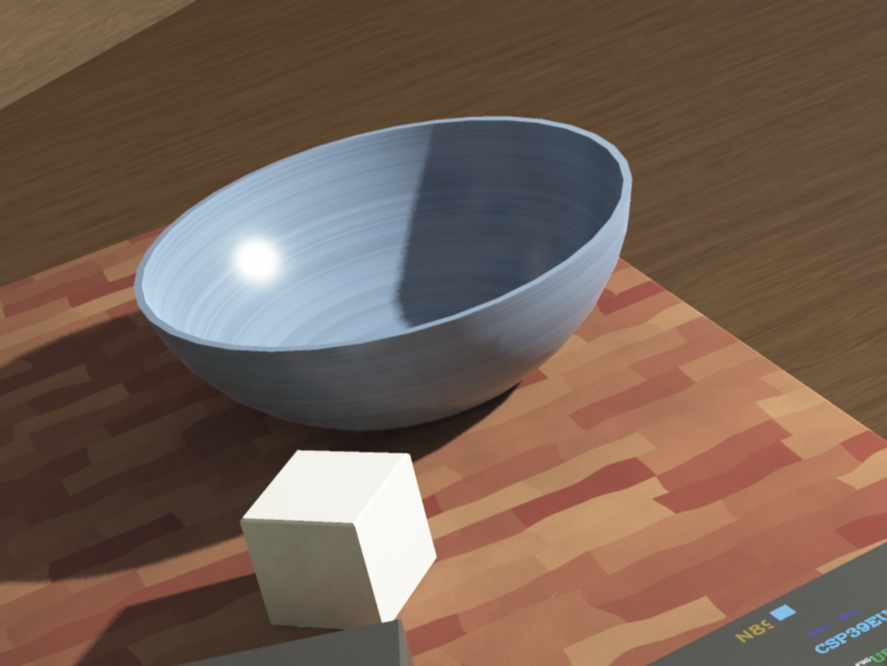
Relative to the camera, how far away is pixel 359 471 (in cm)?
72.8

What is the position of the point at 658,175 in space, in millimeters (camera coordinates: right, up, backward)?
(298, 218, -3249)

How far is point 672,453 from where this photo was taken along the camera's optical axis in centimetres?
77.5

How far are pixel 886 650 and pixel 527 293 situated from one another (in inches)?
7.75

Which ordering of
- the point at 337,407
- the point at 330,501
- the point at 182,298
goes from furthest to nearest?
the point at 182,298 > the point at 337,407 > the point at 330,501

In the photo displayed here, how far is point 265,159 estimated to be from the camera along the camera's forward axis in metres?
3.624

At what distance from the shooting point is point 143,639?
2.448 ft

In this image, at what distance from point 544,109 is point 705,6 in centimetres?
40.8

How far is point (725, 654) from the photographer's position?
0.639 meters

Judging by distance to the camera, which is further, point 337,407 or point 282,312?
point 282,312

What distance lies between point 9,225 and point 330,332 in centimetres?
279.3

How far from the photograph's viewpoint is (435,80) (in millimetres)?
3769

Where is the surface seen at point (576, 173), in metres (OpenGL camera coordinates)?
(0.050, 0.060, -0.880)

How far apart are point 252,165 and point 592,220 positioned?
2.780m

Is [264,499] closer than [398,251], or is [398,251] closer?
[264,499]

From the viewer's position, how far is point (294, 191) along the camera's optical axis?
0.917 m

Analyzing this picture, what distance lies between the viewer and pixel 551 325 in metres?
0.789
